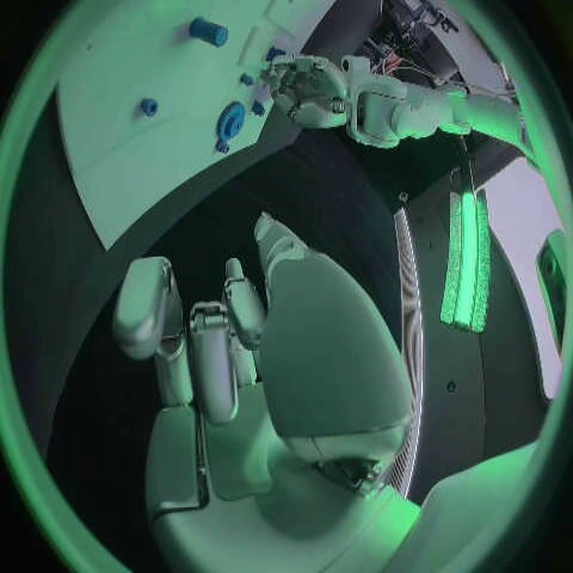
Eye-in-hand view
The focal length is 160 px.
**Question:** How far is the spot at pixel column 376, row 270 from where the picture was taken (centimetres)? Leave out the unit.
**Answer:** 135.0

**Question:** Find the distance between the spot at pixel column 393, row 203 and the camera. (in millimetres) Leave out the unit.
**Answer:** 2248

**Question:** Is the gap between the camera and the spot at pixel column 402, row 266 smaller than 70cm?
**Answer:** no

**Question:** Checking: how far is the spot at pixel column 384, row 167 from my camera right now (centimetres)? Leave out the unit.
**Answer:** 198.8

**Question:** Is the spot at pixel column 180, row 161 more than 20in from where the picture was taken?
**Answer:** no

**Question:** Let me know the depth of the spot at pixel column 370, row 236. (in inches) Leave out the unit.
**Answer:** 57.5

